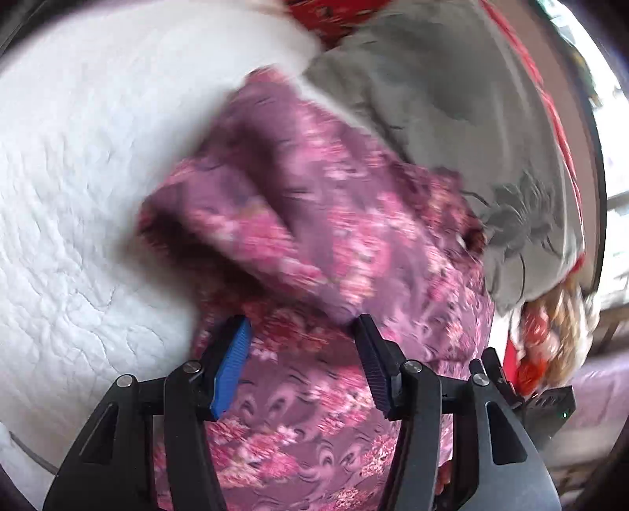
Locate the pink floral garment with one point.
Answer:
(314, 220)

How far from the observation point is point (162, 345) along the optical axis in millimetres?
107

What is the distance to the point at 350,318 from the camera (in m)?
0.122

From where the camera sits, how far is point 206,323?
4.74 inches

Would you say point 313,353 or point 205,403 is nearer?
point 205,403

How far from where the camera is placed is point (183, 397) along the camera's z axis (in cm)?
5.8

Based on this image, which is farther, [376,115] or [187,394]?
[376,115]

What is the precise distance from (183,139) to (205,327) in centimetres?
12.5

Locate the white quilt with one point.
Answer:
(79, 177)

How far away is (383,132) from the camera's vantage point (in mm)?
262

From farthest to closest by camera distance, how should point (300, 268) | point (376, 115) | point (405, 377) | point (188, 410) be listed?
point (376, 115), point (300, 268), point (405, 377), point (188, 410)

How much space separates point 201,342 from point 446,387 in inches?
4.65

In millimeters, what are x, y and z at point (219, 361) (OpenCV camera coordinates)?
(-34, 38, 80)

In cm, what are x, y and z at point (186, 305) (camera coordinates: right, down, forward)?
(-6.9, 2.5, 12.1)

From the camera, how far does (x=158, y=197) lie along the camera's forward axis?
0.086 meters

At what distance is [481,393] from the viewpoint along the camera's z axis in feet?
0.191

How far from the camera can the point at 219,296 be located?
126 mm

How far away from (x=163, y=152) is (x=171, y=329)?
11.0 cm

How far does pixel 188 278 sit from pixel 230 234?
0.051 meters
